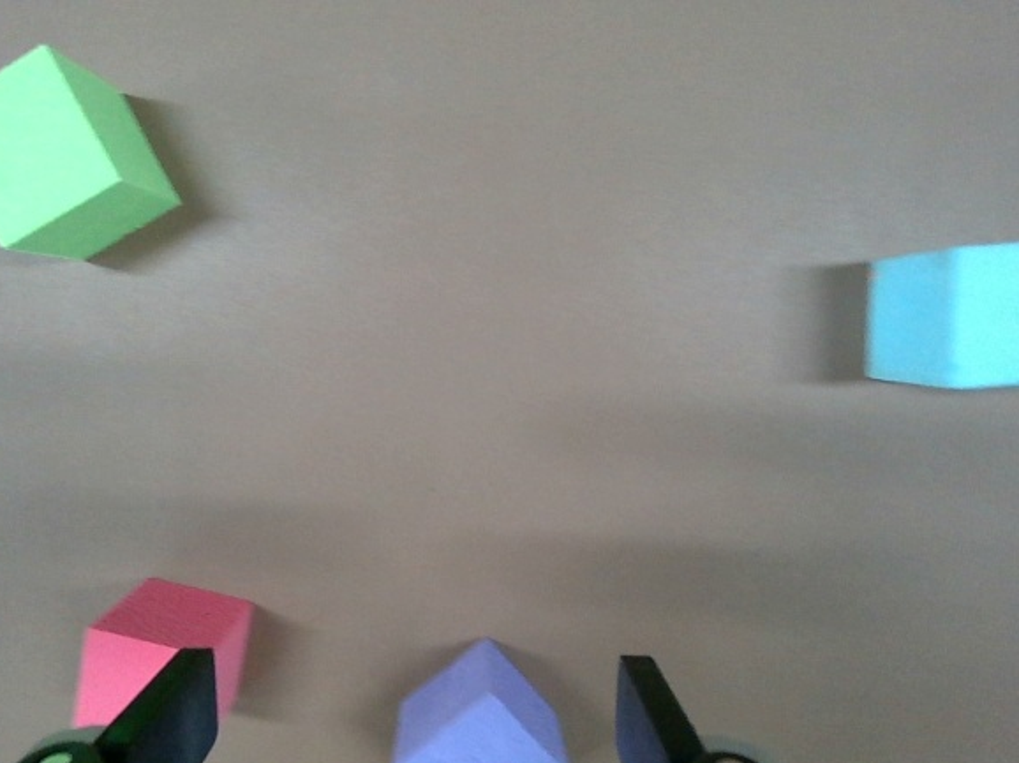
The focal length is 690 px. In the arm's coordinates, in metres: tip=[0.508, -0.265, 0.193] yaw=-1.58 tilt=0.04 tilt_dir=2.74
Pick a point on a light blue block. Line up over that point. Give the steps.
Light blue block: pixel (480, 753)
Where the gripper would land: (447, 499)
Error right in the picture ≈ 0.016 m
Error up in the picture ≈ -0.110 m
Picture right, in the arm's axes = (cos(yaw), sin(yaw)) = (cos(-1.58), sin(-1.58)) = (-0.009, -1.000)
Picture up, in the arm's axes = (-sin(yaw), cos(yaw)) = (1.000, -0.009)
Move = error right × picture right + error up × picture up = 0.016 × (-0.009, -1.000) + (-0.110) × (1.000, -0.009) = (-0.110, -0.015) m
Goal = tip + move = (0.508, -0.265) + (-0.110, -0.015) = (0.398, -0.280) m
Distance to move = √((-0.110)² + (-0.015)²) = 0.111 m
Lined up before the move (within 0.02 m)? 0.111 ≥ 0.02, so no
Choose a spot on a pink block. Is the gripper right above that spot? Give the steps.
Pink block: pixel (163, 617)
Where the gripper would land: (447, 499)
Error right in the picture ≈ -0.143 m
Error up in the picture ≈ -0.052 m
Picture right, in the arm's axes = (cos(yaw), sin(yaw)) = (cos(-1.58), sin(-1.58)) = (-0.009, -1.000)
Picture up, in the arm's axes = (-sin(yaw), cos(yaw)) = (1.000, -0.009)
Move = error right × picture right + error up × picture up = -0.143 × (-0.009, -1.000) + (-0.052) × (1.000, -0.009) = (-0.051, 0.143) m
Goal = tip + move = (0.508, -0.265) + (-0.051, 0.143) = (0.457, -0.122) m
Distance to move = √((-0.051)² + 0.143²) = 0.152 m
Lined up (within 0.02 m)? 0.152 ≥ 0.02, so no
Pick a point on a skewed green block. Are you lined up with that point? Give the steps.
Skewed green block: pixel (44, 145)
Where the gripper would land: (447, 499)
Error right in the picture ≈ -0.162 m
Error up in the picture ≈ 0.167 m
Picture right, in the arm's axes = (cos(yaw), sin(yaw)) = (cos(-1.58), sin(-1.58)) = (-0.009, -1.000)
Picture up, in the arm's axes = (-sin(yaw), cos(yaw)) = (1.000, -0.009)
Move = error right × picture right + error up × picture up = -0.162 × (-0.009, -1.000) + 0.167 × (1.000, -0.009) = (0.168, 0.160) m
Goal = tip + move = (0.508, -0.265) + (0.168, 0.160) = (0.676, -0.105) m
Distance to move = √(0.168² + 0.160²) = 0.232 m
Lined up (within 0.02 m)? 0.232 ≥ 0.02, so no
